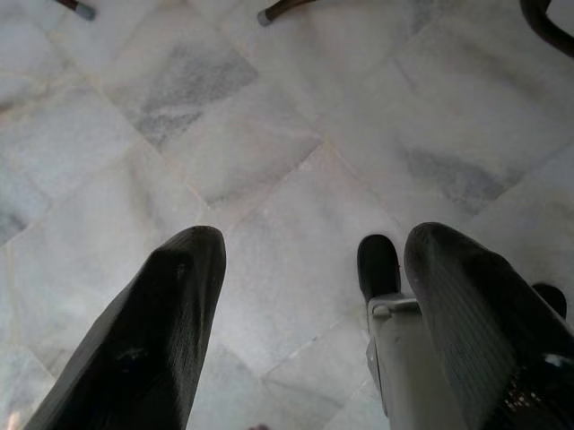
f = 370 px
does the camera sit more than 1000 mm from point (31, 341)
No.
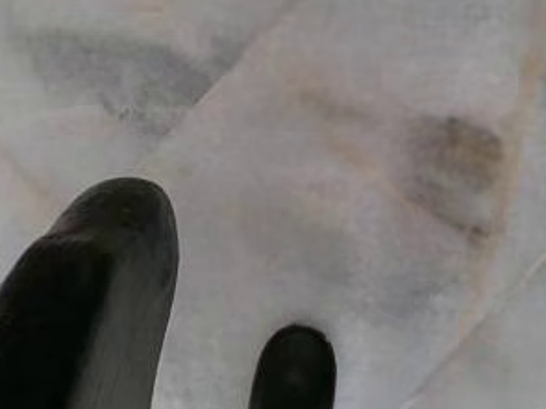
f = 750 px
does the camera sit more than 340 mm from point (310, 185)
Yes.
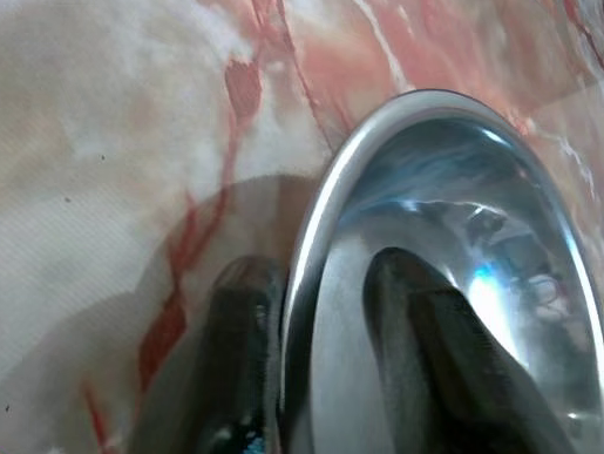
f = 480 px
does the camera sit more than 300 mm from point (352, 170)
No.
